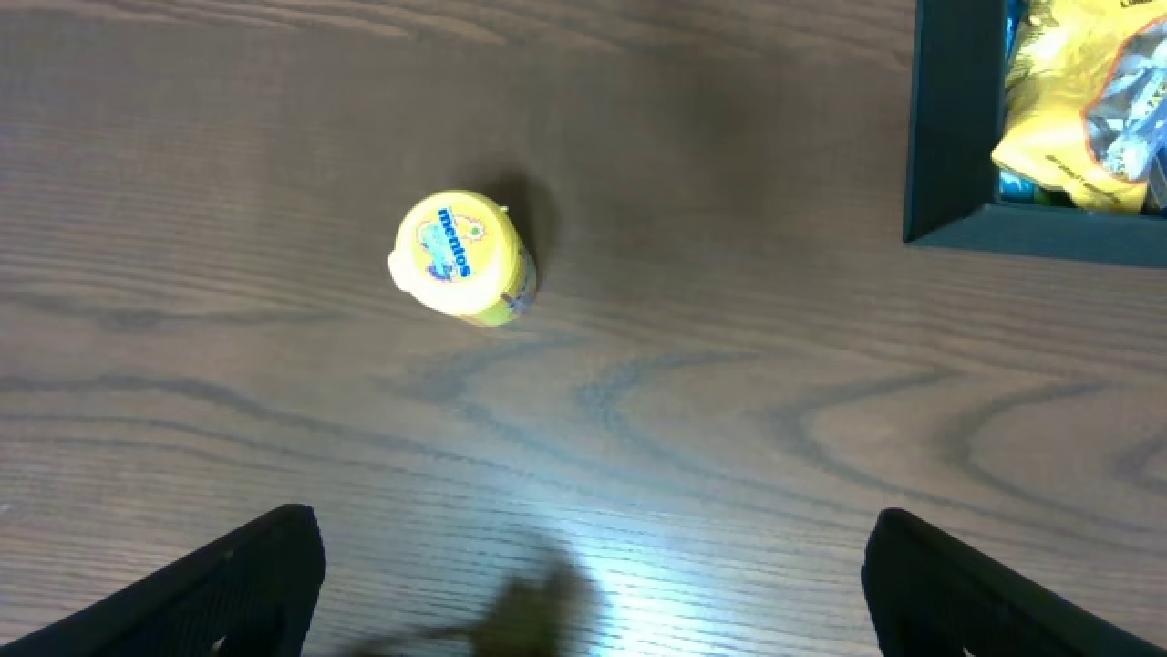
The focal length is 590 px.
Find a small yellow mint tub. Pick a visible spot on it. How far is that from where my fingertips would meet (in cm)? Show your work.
Where the fingertips would meet: at (581, 539), depth ≈ 9.5 cm
Small yellow mint tub: at (460, 258), depth ≈ 26.2 cm
Forward = object depth - fingertip depth = 26.2 - 9.5 = 16.7 cm
Right of the fingertips ≈ -5.5 cm
Down from the fingertips ≈ -6.5 cm
Straight-line distance = sqrt(forward^2 + right^2 + down^2) = sqrt(16.7^2 + (-5.5)^2 + (-6.5)^2) = 18.7 cm
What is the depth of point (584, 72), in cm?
36.6
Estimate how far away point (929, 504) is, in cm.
33.2
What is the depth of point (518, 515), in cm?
34.2
